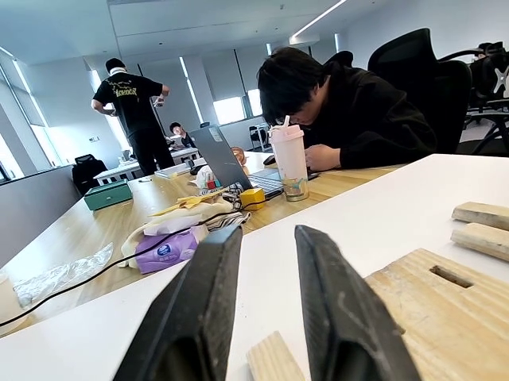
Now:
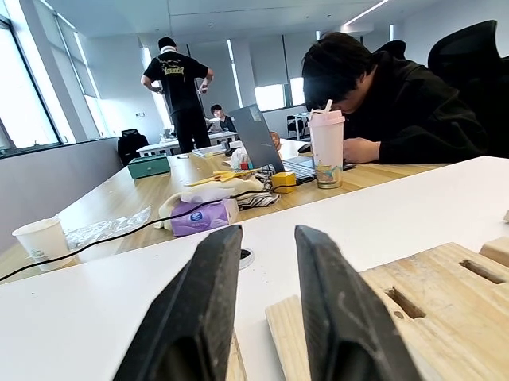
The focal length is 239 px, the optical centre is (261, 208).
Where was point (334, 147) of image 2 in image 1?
[297, 160]
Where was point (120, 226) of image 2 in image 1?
[80, 270]
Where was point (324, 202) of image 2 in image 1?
[295, 216]
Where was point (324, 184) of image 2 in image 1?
[292, 197]
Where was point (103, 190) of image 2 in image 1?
[60, 227]
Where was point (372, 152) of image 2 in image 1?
[334, 159]
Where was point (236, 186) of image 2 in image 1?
[204, 211]
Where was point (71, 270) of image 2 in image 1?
[27, 331]
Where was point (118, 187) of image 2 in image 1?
[76, 222]
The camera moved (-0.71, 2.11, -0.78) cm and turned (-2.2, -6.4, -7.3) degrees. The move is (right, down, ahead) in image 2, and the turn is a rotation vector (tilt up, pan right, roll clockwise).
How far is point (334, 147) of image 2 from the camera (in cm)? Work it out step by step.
Same point in image 1: (297, 160)
Lens distortion: small
Without the rotation = (297, 160) rotated by (2.2, 6.4, 7.3) degrees = (332, 156)
Shift in y = 156 - 147 = 9 px, too small to triangulate
Depth ~ 55.8 cm
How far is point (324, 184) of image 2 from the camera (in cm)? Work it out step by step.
Same point in image 1: (292, 197)
Lens distortion: small
Without the rotation = (292, 197) rotated by (2.2, 6.4, 7.3) degrees = (321, 193)
Shift in y = 193 - 184 = 9 px, too small to triangulate
Depth ~ 60.0 cm
